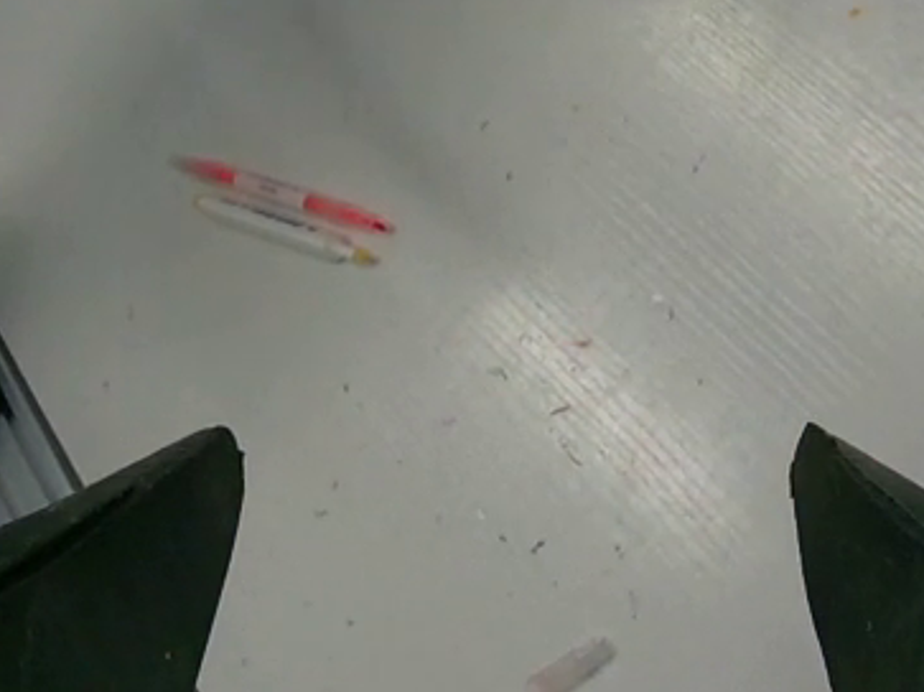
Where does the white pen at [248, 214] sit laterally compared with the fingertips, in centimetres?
left by 13.9 cm

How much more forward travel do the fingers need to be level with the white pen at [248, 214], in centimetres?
26.5 cm

